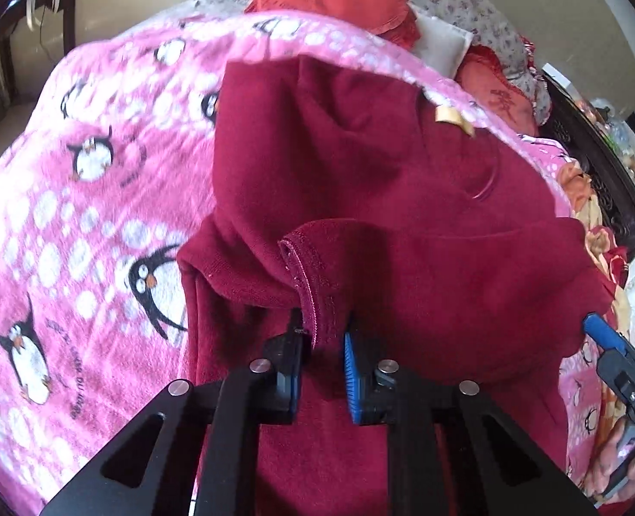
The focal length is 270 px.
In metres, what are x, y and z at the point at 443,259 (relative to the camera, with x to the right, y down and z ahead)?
(0.079, 0.001, 0.153)

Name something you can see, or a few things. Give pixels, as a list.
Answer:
- pink penguin blanket (88, 231)

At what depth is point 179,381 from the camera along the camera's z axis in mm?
69

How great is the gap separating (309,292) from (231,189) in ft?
0.21

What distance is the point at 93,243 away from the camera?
114 millimetres

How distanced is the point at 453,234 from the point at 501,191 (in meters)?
0.09

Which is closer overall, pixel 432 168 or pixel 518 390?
pixel 518 390

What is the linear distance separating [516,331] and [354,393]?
0.15 m

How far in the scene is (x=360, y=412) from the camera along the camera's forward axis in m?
0.07

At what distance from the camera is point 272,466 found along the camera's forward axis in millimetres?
100

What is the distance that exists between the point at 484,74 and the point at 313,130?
85.7 centimetres

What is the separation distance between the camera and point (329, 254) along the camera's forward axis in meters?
0.11

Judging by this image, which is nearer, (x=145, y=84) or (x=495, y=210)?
(x=145, y=84)

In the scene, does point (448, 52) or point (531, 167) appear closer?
point (531, 167)

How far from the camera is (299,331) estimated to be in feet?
0.33

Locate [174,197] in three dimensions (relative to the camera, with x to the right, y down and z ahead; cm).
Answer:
(-8.9, -3.8, 14.6)

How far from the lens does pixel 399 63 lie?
24.8 cm

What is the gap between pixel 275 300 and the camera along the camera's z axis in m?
0.12
